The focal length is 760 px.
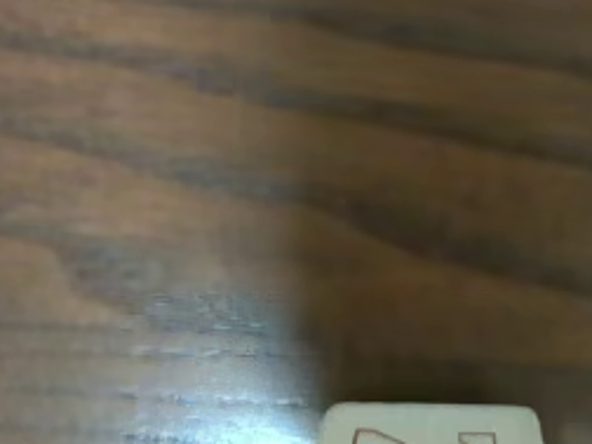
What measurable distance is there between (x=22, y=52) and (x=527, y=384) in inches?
3.46

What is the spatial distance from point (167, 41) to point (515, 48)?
49 mm

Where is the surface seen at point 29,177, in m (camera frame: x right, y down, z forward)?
(-0.038, -0.006, 0.120)

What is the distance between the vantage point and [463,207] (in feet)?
0.35

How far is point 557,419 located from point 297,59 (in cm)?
6.5

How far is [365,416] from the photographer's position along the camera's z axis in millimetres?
98

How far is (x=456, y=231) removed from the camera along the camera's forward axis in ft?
0.35

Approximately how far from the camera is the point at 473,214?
0.11 m

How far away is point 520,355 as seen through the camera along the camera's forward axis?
0.11 m

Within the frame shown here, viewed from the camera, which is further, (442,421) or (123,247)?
(123,247)

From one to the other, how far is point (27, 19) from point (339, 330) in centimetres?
6.3

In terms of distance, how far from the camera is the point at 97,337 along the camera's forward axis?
0.12 m

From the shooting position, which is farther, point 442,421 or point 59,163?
point 59,163

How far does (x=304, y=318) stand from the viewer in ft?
0.37

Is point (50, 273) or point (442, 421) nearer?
point (442, 421)

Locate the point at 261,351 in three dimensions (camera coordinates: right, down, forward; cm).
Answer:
(-0.5, 1.9, 11.5)

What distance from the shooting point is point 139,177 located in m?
0.12

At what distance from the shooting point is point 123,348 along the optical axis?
0.391ft

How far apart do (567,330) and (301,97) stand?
5.1 centimetres

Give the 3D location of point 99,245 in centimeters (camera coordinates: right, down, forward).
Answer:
(-2.8, 0.4, 11.9)
